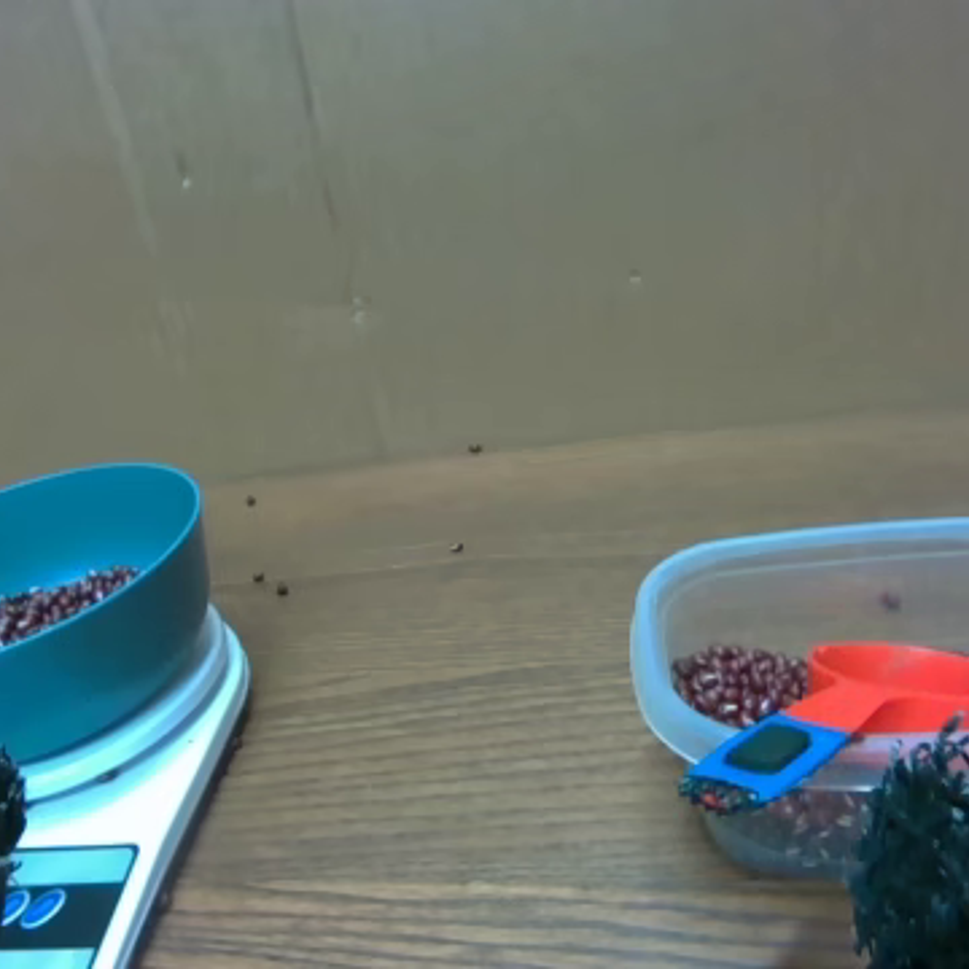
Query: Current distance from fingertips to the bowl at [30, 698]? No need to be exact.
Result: Looks like 0.27 m.
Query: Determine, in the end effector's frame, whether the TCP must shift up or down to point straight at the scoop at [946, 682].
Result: You'd move down.
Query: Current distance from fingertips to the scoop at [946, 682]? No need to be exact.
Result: Looks like 0.25 m.
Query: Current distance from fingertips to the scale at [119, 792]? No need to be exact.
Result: Looks like 0.30 m.
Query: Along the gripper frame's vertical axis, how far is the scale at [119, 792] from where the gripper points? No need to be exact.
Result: It's 0.18 m down.
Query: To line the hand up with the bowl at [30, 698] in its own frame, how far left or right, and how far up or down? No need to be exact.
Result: It's 0.15 m left and 0.13 m down in the gripper's frame.
